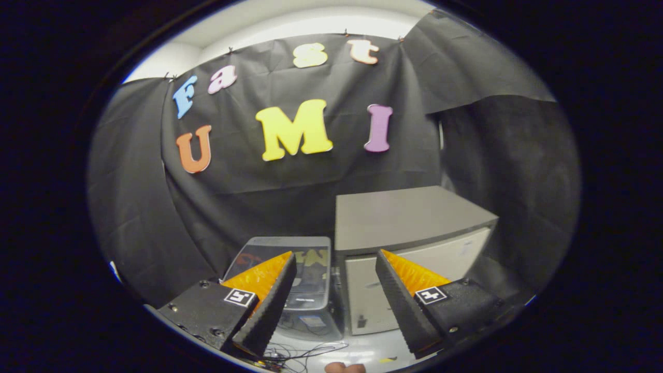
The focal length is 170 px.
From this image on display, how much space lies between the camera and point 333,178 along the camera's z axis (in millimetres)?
524

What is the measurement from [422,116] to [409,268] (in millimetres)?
579

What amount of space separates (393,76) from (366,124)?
24.1cm

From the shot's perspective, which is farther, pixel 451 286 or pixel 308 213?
pixel 308 213

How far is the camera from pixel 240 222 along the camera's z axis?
55.5 centimetres

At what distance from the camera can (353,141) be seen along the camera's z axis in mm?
490

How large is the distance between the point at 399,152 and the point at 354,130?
0.561 feet

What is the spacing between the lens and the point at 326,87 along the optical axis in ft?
1.358

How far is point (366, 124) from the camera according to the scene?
474 millimetres

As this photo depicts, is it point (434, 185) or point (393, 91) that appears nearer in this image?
point (393, 91)

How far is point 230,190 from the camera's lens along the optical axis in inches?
19.90

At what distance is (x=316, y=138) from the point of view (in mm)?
470

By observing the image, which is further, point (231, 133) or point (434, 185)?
point (434, 185)

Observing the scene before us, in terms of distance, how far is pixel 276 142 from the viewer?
45.9cm

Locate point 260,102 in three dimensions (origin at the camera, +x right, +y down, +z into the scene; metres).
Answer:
(-0.231, -0.301, 0.406)

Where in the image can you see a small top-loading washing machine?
(305,290)

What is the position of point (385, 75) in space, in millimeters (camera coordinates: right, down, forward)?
(165, -436, 412)

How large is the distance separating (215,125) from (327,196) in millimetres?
486
